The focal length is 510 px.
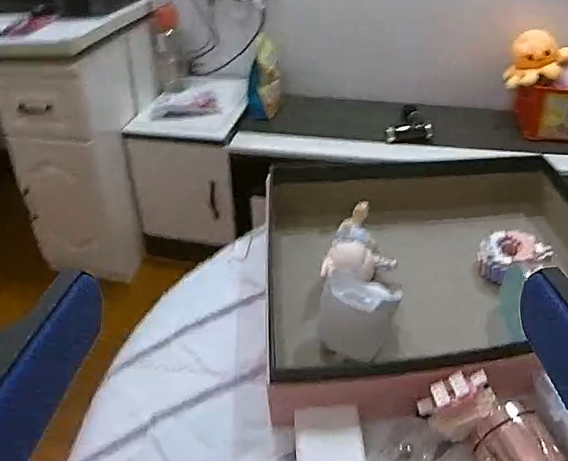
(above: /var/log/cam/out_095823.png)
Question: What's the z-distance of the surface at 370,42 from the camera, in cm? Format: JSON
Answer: {"value_cm": 141.5}

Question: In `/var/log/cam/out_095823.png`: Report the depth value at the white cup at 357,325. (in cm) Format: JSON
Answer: {"value_cm": 32.9}

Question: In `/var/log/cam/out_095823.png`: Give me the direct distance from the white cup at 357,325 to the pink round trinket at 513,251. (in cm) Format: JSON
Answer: {"value_cm": 16.7}

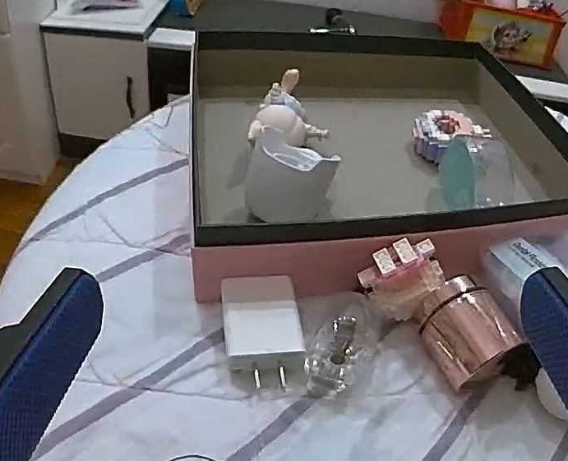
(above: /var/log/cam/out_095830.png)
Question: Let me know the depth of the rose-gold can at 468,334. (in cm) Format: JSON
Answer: {"value_cm": 24.6}

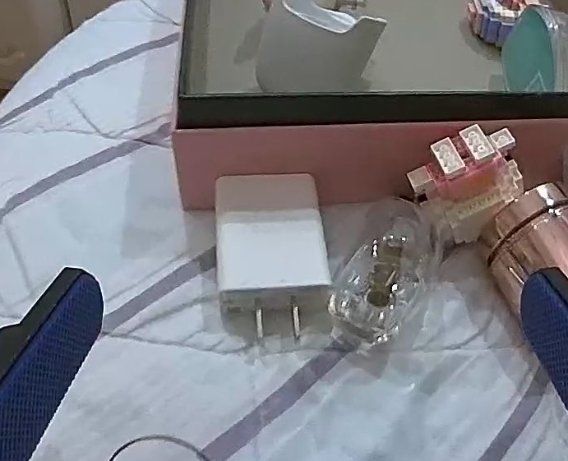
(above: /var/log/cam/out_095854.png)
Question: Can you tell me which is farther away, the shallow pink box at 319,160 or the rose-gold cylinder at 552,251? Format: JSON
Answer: {"value": "shallow pink box"}

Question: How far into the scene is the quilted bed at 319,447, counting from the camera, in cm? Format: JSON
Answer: {"value_cm": 15.6}

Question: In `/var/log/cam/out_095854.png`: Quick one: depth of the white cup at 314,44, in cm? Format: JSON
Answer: {"value_cm": 20.7}

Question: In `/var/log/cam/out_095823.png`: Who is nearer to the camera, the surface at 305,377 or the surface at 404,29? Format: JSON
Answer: {"value": "surface at 305,377"}

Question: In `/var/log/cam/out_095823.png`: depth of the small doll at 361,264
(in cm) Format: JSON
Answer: {"value_cm": 38.3}

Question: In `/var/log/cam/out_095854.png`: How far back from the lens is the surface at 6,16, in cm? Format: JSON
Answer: {"value_cm": 103.9}

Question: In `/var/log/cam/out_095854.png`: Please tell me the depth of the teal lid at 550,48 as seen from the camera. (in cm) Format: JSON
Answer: {"value_cm": 21.4}

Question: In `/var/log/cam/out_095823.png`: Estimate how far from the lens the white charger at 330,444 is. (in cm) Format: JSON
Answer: {"value_cm": 27.9}

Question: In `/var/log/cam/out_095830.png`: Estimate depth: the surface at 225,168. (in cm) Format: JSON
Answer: {"value_cm": 36.5}

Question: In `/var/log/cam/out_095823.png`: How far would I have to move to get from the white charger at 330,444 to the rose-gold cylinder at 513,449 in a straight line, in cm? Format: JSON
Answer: {"value_cm": 10.4}

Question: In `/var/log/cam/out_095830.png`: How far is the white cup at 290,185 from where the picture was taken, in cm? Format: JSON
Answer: {"value_cm": 30.2}

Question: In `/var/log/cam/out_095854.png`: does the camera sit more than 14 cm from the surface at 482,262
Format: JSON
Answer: {"value": true}

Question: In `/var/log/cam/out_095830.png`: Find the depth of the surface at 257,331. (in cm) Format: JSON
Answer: {"value_cm": 25.5}

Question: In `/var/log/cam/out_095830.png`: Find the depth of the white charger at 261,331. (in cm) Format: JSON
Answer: {"value_cm": 25.5}

